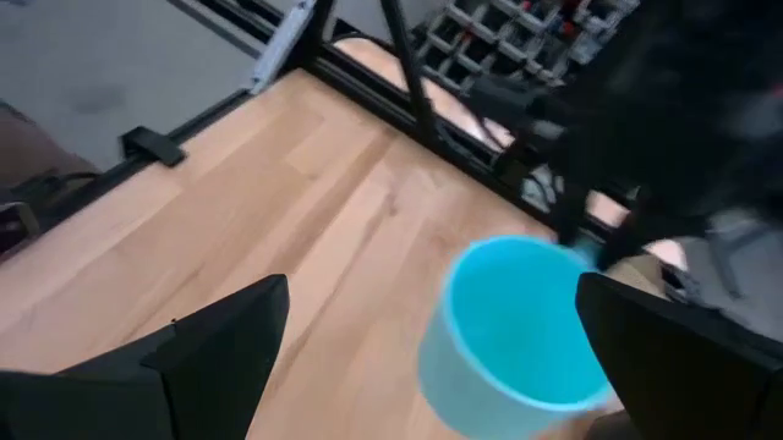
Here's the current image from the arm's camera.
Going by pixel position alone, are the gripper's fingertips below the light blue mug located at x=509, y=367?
No
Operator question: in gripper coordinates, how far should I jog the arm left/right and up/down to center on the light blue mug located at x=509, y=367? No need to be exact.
Right by 6 centimetres and down by 10 centimetres
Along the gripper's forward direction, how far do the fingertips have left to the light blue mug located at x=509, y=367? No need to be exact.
About 8 centimetres
